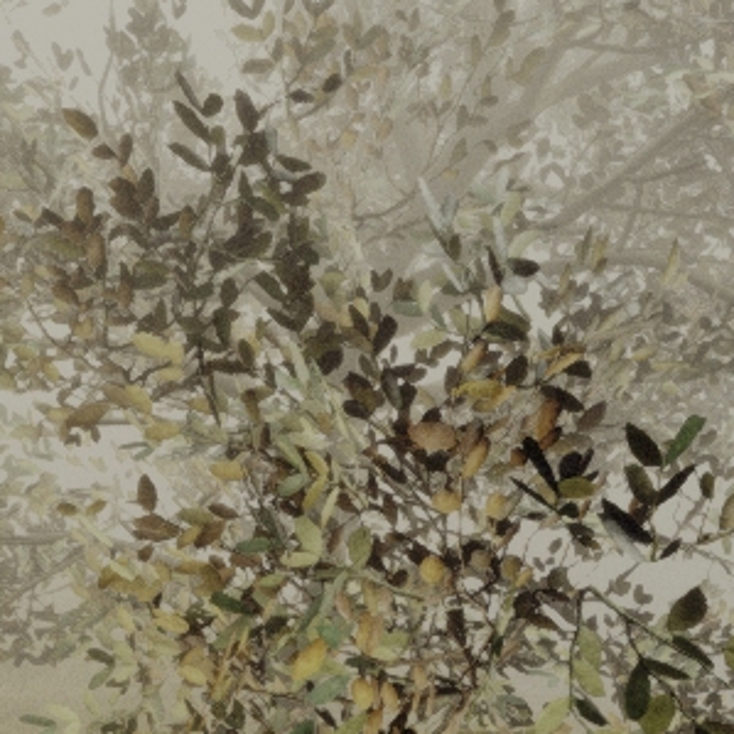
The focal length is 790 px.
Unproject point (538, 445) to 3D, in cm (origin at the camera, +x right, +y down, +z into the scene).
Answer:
(51, 25, 230)

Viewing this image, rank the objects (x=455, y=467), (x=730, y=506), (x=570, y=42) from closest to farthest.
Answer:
(x=730, y=506), (x=455, y=467), (x=570, y=42)

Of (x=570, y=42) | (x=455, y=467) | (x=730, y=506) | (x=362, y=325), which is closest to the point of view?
(x=730, y=506)

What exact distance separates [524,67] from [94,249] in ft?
9.70

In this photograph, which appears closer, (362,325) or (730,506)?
(730,506)

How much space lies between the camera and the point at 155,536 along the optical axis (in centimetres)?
322

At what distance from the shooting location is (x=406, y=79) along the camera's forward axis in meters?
4.87

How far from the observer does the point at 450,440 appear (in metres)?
2.09

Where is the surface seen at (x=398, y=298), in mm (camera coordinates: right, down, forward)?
(162, -312, 4025)

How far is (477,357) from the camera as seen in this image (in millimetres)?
1980

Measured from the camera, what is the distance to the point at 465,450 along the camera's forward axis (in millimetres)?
2145

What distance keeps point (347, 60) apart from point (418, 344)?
80.8 inches

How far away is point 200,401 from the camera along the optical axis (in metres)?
3.40

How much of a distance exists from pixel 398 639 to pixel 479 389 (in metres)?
1.31

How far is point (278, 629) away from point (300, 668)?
3.83 ft

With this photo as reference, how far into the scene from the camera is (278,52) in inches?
189

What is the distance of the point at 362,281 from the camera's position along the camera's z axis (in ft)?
14.6

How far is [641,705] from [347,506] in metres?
1.36

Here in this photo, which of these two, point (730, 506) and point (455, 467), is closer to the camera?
point (730, 506)

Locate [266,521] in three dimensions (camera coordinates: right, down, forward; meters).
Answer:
(-0.44, 0.69, 3.37)

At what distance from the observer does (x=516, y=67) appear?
956 centimetres

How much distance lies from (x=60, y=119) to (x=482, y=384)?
19.7 feet
